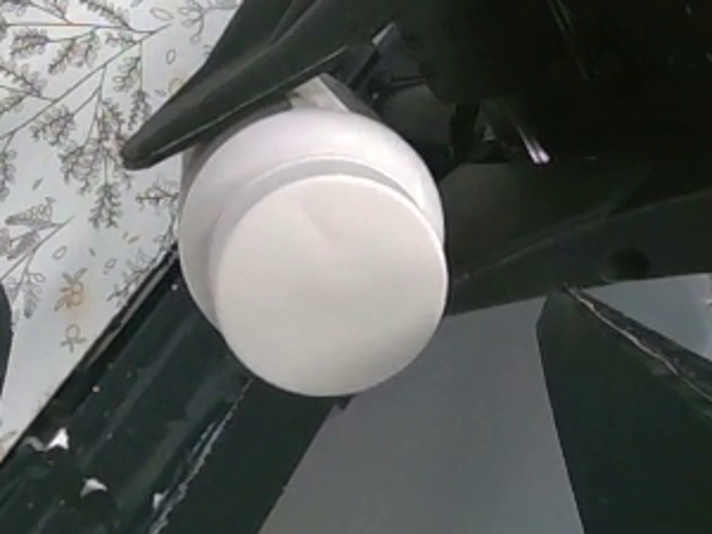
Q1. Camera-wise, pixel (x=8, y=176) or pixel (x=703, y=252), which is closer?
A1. pixel (x=703, y=252)

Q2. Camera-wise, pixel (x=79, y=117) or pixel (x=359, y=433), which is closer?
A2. pixel (x=79, y=117)

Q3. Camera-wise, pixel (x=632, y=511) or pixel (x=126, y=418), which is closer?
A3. pixel (x=632, y=511)

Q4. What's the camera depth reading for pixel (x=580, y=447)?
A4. around 5.2 inches

